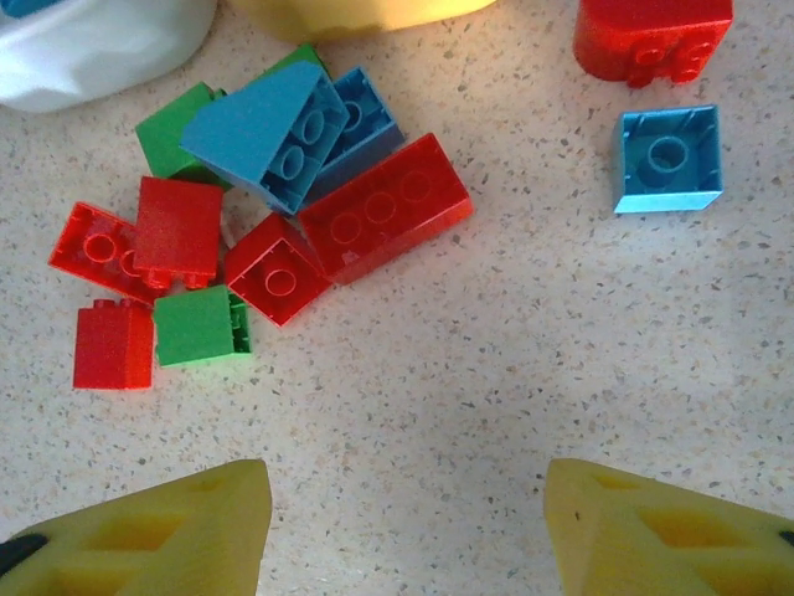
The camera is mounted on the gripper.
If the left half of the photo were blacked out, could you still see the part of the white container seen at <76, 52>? no
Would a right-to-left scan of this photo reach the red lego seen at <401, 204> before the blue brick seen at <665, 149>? no
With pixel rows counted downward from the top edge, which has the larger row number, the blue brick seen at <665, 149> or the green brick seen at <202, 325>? the green brick
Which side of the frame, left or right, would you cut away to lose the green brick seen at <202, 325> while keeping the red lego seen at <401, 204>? left
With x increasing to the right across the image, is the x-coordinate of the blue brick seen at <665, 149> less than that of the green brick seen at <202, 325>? no
